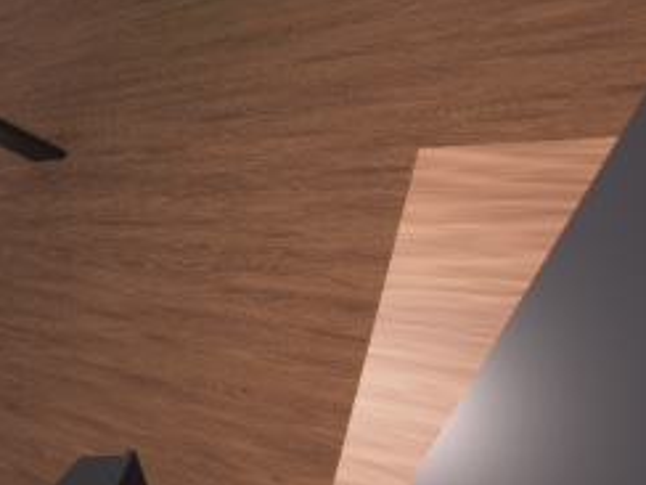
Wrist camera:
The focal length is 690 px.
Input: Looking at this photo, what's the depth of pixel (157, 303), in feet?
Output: The estimated depth of pixel (157, 303) from the camera is 7.1 ft.
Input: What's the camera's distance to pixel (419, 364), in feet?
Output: The z-distance from the camera to pixel (419, 364) is 1.4 ft.
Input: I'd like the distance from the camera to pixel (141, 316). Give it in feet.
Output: The range from the camera to pixel (141, 316) is 7.2 ft.
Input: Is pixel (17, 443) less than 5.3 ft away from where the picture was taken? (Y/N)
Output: N
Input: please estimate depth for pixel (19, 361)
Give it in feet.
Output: The distance between the camera and pixel (19, 361) comes out to 8.3 ft.
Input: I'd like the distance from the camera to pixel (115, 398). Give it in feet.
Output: Measured from the camera, pixel (115, 398) is 6.9 ft away.
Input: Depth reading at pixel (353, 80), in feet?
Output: From where the picture was taken, pixel (353, 80) is about 6.4 ft away.
